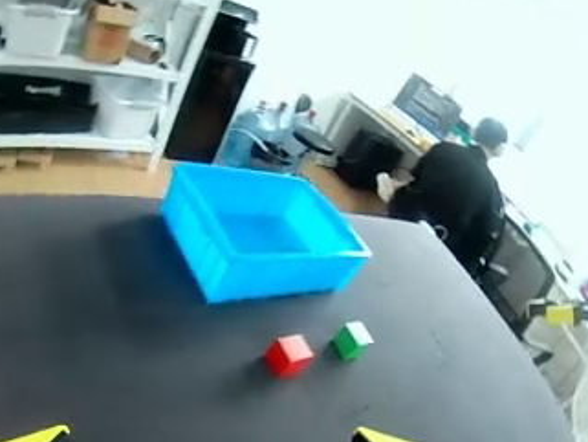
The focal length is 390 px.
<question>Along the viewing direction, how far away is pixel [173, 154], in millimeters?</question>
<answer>Its depth is about 2138 mm.</answer>
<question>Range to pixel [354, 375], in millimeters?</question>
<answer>I'd say 410 mm.</answer>
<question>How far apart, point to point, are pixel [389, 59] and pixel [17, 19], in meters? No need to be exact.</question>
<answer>It's about 2.59 m.</answer>
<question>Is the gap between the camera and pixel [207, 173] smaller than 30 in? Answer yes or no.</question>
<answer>Yes.</answer>
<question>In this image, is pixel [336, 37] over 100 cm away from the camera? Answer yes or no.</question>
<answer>Yes.</answer>
